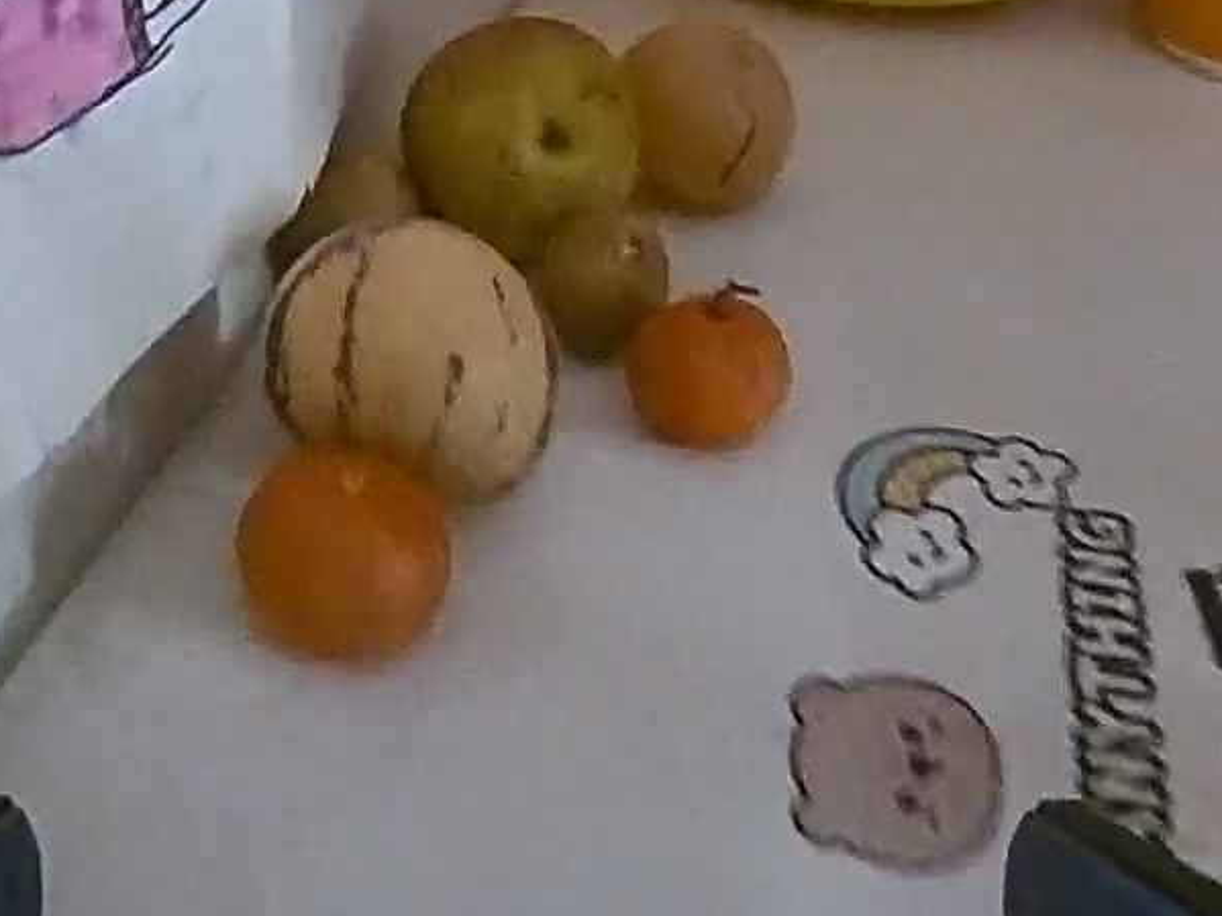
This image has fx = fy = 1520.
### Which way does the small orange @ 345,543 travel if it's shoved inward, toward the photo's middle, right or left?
Right

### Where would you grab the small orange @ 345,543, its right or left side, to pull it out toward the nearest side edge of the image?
Left

